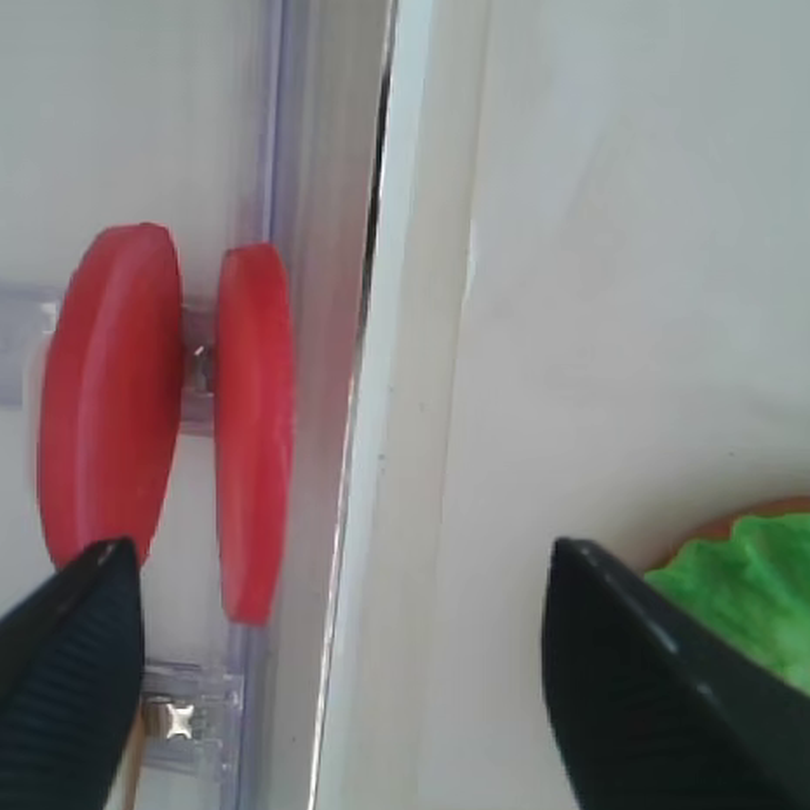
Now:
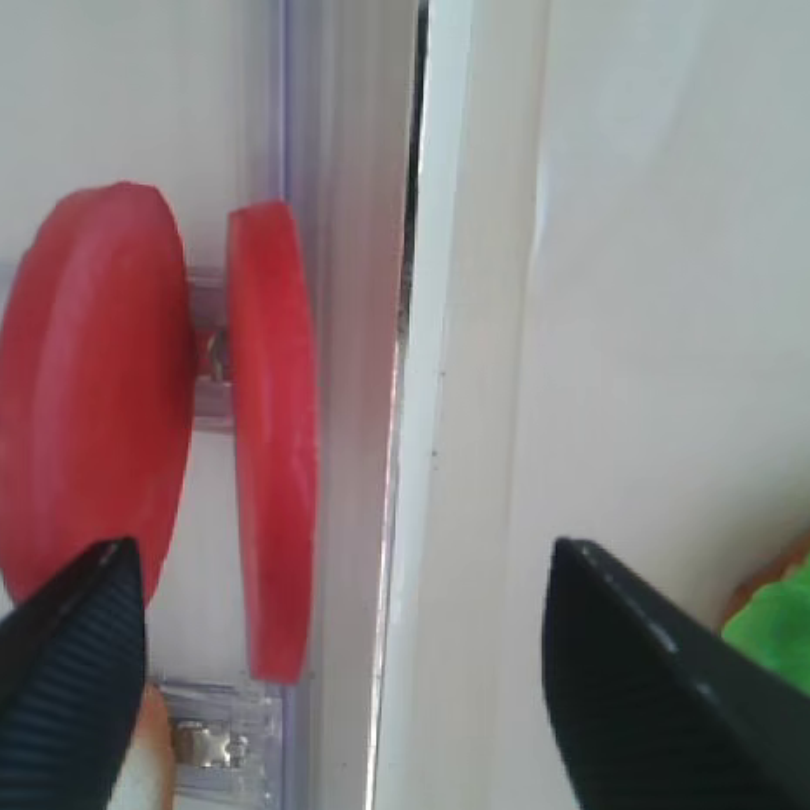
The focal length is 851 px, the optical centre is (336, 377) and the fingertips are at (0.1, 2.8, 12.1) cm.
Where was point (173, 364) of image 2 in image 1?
[167, 376]
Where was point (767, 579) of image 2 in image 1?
[653, 567]
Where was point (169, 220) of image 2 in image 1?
[173, 256]
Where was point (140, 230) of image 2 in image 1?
[154, 262]
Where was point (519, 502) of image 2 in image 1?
[452, 500]
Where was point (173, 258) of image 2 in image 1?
[174, 287]
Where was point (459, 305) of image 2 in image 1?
[405, 330]
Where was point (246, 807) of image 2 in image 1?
[205, 777]
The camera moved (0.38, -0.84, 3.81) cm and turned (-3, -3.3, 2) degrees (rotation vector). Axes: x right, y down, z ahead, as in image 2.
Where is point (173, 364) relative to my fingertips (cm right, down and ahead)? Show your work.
Same point in image 1: (167, 376)
Lens distortion: small
Without the rotation = (167, 376) rotated by (3, 3.3, -2) degrees = (217, 337)
Disparity in x = 217 - 173 = 44 px
Pixels from centre = 217 - 336 = -119 px
Depth = (focal length × move right - pixels from centre × move ahead) / disparity = (851 × 0.38 - (-119) × 3.81) / 44 = (323.38 - (-453.39)) / 44 = 776.77 / 44 = 17.7 cm
Right of the camera = (x - centre x) × depth / focal length = (173 - 336) × 17.7 / 851 = -3.4 cm
Down from the camera = (y - centre y) × depth / focal length = (364 - 377) × 17.7 / 851 = -0.3 cm
From the fingertips = (right, down, depth) - fingertips = (-3.4, -0.3, 17.7) - (0.1, 2.8, 12.1) = (-3.5, -3.1, 5.6) cm
Between the fingers? no
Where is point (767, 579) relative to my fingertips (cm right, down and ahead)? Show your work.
Same point in image 1: (653, 567)
Lens distortion: small
Without the rotation = (653, 567) rotated by (3, 3.3, -2) degrees = (712, 512)
Disparity in y = 512 - 579 = -67 px
Pixels from centre = 512 - 377 = 135 px
Depth = (focal length × move down - pixels from centre × move ahead) / disparity = (851 × (-0.84) - 135 × 3.81) / (-67) = (-714.84 - 514.35) / (-67) = -1229.19 / (-67) = 18.3 cm
Right of the camera = (x - centre x) × depth / focal length = (767 - 336) × 18.3 / 851 = 9.3 cm
Down from the camera = (y - centre y) × depth / focal length = (579 - 377) × 18.3 / 851 = 4.3 cm
From the fingertips = (right, down, depth) - fingertips = (9.3, 4.3, 18.3) - (0.1, 2.8, 12.1) = (9.2, 1.5, 6.2) cm
Between the fingers? no
